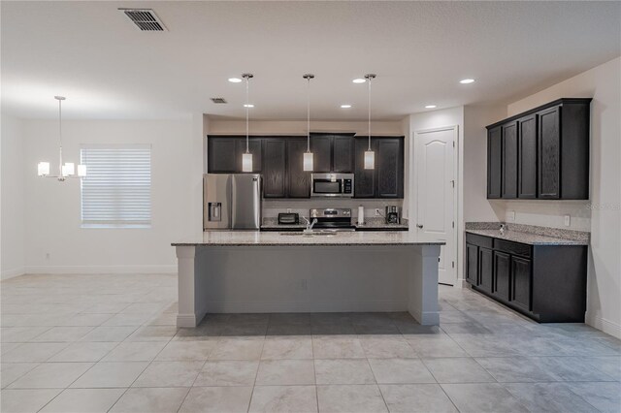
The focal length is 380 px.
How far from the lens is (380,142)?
21.6 feet

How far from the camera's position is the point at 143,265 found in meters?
6.91

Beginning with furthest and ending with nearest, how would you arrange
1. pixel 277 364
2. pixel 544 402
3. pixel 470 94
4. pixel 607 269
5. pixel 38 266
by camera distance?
pixel 38 266
pixel 470 94
pixel 607 269
pixel 277 364
pixel 544 402

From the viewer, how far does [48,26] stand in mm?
3068

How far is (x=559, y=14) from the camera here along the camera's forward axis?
2832 millimetres

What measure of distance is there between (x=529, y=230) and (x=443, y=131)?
1.91 metres

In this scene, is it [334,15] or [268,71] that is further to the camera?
[268,71]

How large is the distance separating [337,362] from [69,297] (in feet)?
13.6

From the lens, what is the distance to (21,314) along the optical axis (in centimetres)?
446

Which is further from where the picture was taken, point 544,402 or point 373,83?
point 373,83

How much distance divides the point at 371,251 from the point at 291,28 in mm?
2555

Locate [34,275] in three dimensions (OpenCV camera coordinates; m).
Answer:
(-4.87, 1.22, 6.70)

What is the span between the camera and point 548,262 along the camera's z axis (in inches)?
162

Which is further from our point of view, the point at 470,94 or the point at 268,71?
the point at 470,94

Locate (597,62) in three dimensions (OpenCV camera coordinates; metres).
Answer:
(2.90, -1.46, 3.84)

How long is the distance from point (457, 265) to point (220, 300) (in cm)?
355

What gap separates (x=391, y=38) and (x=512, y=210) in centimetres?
358

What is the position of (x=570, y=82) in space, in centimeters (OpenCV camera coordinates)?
(297, -142, 434)

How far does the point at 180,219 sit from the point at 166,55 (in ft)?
12.3

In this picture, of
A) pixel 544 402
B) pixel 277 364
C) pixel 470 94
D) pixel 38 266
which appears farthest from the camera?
pixel 38 266

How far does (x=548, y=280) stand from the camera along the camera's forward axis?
162 inches

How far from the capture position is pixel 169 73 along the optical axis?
420 cm

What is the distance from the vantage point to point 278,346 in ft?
11.4
